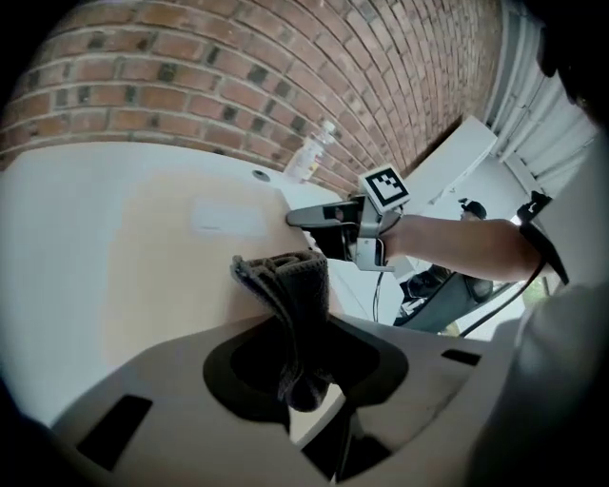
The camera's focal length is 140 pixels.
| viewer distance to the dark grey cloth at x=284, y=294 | 7 cm |
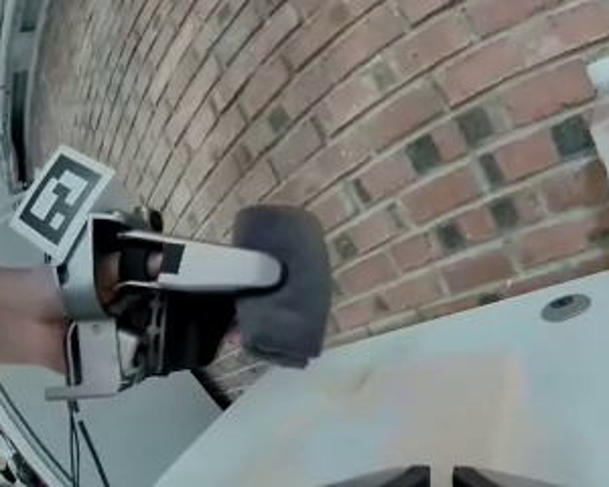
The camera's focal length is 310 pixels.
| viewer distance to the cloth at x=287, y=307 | 21 cm |
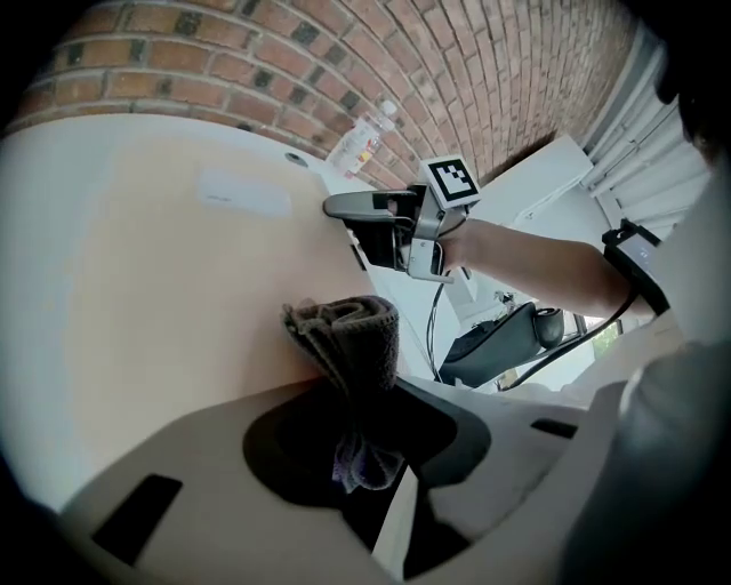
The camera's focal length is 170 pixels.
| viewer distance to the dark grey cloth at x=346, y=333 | 7 cm |
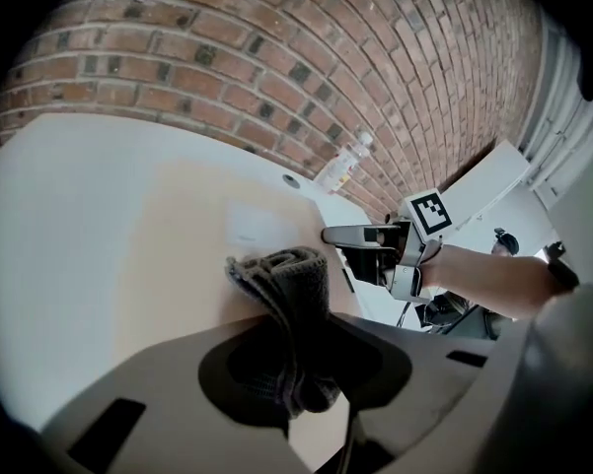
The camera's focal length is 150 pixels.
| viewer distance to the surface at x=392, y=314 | 34 cm |
